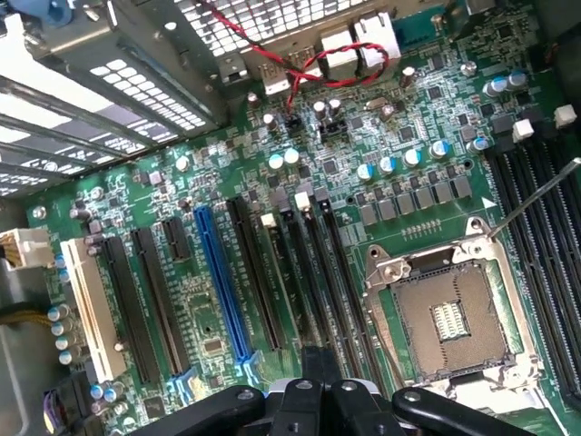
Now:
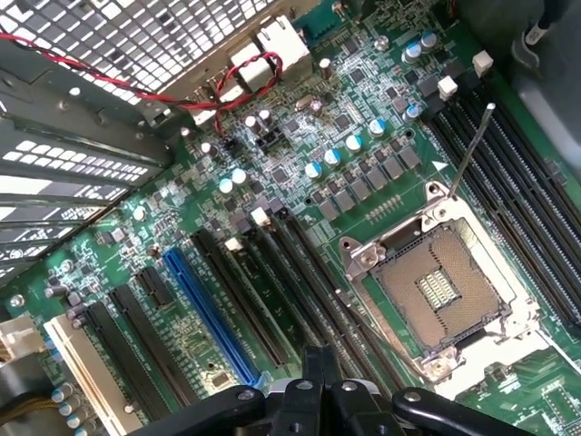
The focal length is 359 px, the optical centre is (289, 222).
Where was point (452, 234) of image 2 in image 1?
[480, 273]
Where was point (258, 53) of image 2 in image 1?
[350, 42]
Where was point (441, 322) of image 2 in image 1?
[443, 353]
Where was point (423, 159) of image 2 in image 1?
[474, 193]
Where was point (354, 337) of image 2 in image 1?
[355, 343]
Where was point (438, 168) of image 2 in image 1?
[486, 206]
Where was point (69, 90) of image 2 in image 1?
[166, 23]
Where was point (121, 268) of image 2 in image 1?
[148, 211]
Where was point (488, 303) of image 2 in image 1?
[494, 349]
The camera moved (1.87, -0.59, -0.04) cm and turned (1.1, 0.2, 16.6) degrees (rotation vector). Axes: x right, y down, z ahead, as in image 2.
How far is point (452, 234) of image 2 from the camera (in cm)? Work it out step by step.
Match in image 1: (480, 273)
Lens distortion: small
Without the rotation = (480, 273) rotated by (-1.1, -0.2, -16.6) degrees = (486, 223)
Disparity in x = 486 - 452 = 34 px
Pixels from centre = 486 - 289 = 197 px
Depth = (focal length * move right - pixels from centre * move ahead) / disparity = (359 * 1.87 - 197 * (-0.04)) / 34 = (671.33 - (-7.88)) / 34 = 679.21 / 34 = 20.0 cm
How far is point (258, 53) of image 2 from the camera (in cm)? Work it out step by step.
Match in image 1: (350, 42)
Lens distortion: small
Without the rotation = (350, 42) rotated by (-1.1, -0.2, -16.6) degrees = (296, 41)
Disparity in x = 296 - 258 = 38 px
Pixels from centre = 296 - 289 = 7 px
Depth = (focal length * move right - pixels from centre * move ahead) / disparity = (359 * 1.87 - 7 * (-0.04)) / 38 = (671.33 - (-0.28)) / 38 = 671.61 / 38 = 17.7 cm
